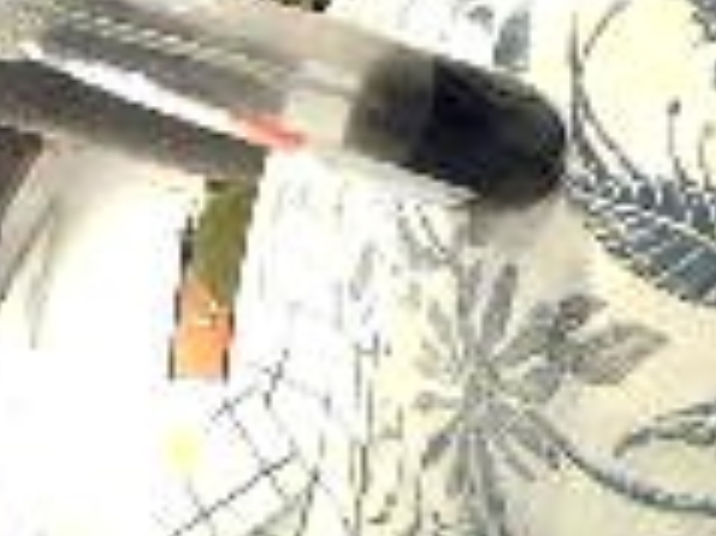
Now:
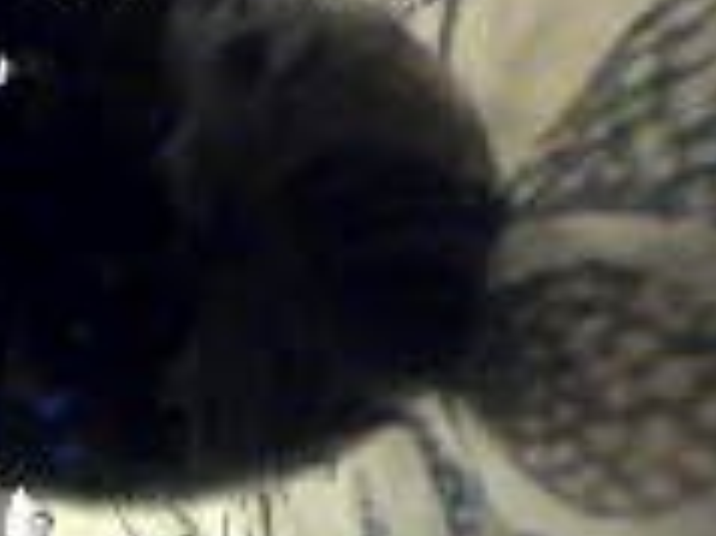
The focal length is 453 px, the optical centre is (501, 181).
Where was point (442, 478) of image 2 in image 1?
[455, 268]
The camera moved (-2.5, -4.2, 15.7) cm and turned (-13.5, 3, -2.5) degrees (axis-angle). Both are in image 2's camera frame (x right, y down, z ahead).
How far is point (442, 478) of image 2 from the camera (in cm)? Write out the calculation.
In image 1: (455, 268)
Lens distortion: too large to triangulate
Depth ≈ 4.4 cm
